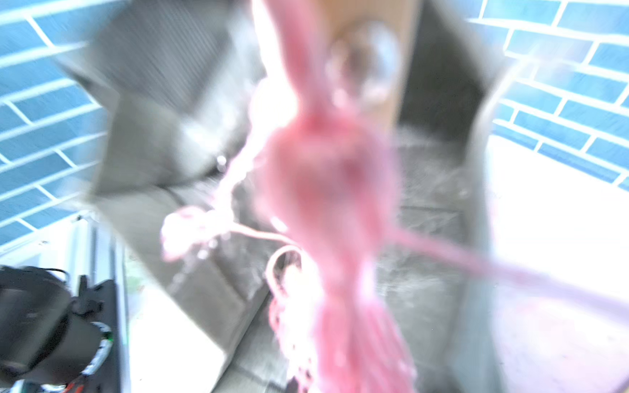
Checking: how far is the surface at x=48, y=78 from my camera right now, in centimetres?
37.6

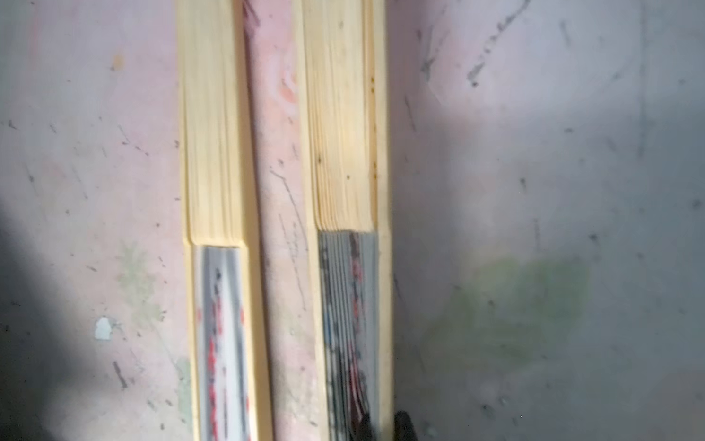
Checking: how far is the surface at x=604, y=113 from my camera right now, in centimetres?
7.7

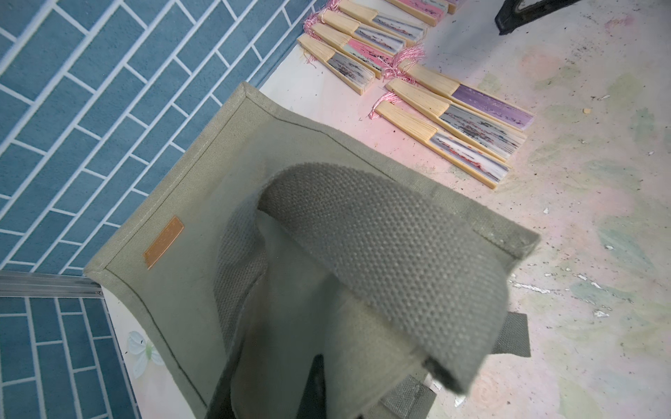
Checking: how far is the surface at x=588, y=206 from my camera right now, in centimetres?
26.8

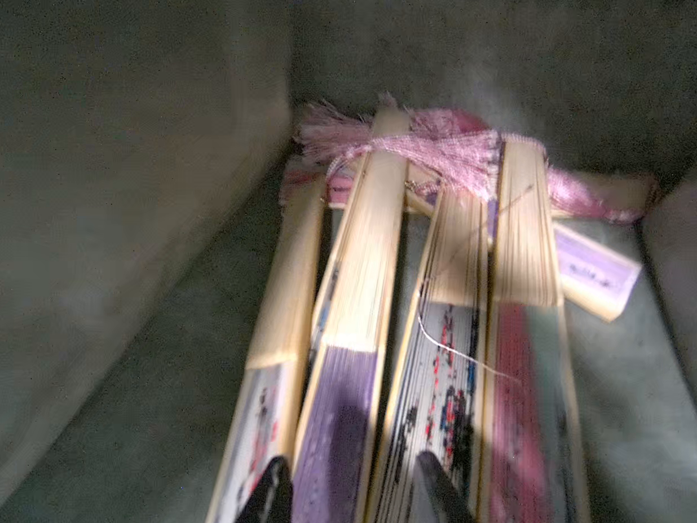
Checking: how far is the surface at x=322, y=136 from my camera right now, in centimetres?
20.8

